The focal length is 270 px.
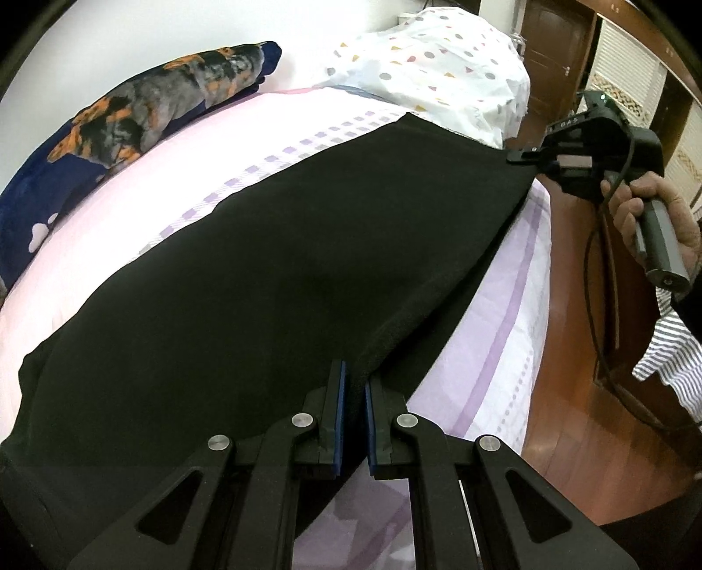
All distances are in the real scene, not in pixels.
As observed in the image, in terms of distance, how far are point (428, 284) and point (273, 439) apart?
0.116m

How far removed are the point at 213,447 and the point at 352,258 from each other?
12.6 centimetres

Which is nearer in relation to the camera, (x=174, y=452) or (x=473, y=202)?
(x=174, y=452)

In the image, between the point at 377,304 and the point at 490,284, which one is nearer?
the point at 377,304

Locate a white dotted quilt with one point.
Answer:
(439, 66)

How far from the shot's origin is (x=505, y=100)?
50.6 centimetres

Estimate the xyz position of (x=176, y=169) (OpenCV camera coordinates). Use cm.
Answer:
(-21.2, -15.4, 25.1)

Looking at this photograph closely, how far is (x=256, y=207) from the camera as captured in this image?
0.616 ft

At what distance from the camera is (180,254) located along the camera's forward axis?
0.162m

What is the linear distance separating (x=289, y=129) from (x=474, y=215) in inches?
10.26

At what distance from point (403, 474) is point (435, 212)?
6.93 inches

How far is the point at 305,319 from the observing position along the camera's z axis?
13.9cm

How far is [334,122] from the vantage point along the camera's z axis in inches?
12.51

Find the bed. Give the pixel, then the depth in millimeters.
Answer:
(492, 316), 160 millimeters

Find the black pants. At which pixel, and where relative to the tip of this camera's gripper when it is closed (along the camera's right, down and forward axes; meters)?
[263,272], offset (-0.051, -0.048, 0.023)

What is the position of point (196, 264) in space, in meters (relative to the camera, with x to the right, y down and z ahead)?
(-0.102, -0.020, 0.156)

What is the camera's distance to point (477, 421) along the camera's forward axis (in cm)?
12.4

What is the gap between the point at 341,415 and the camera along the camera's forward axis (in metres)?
0.081

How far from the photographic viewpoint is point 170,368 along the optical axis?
12.0 cm

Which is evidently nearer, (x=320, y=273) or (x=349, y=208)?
(x=320, y=273)
